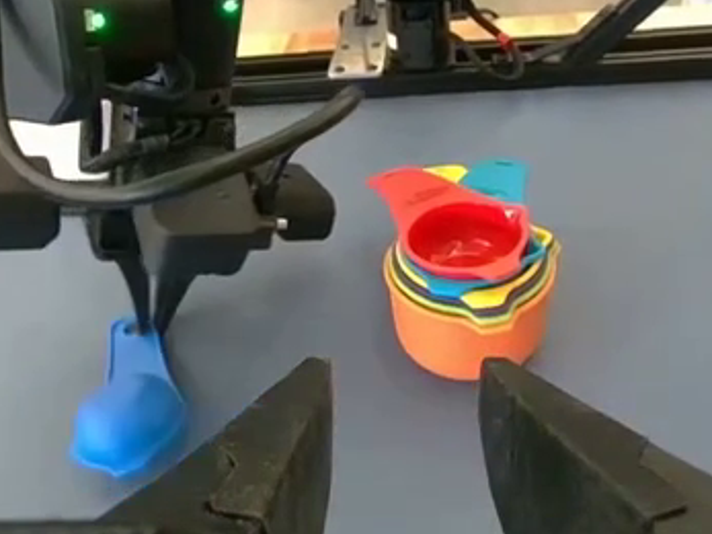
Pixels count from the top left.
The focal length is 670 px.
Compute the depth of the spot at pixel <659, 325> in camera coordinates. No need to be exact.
Around 36cm
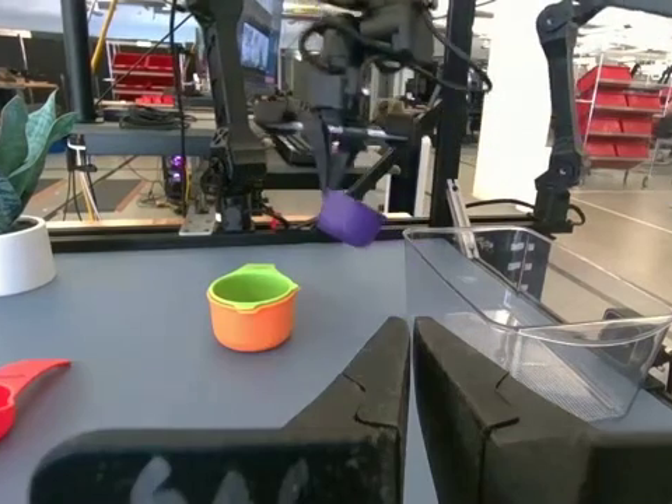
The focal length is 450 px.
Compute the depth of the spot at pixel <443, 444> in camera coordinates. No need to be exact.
Around 8cm
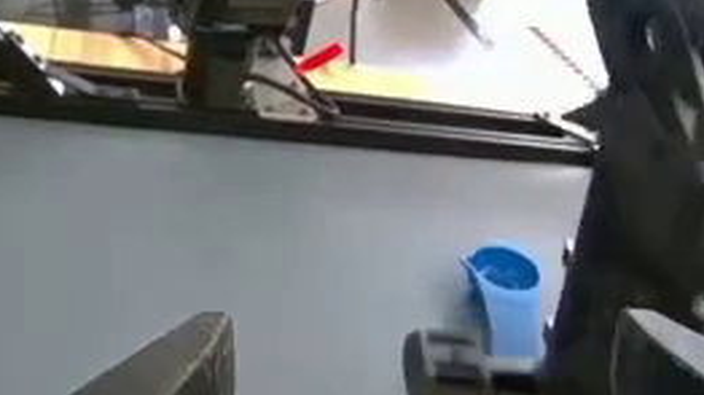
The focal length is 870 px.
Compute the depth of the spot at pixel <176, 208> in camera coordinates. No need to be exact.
Around 66cm
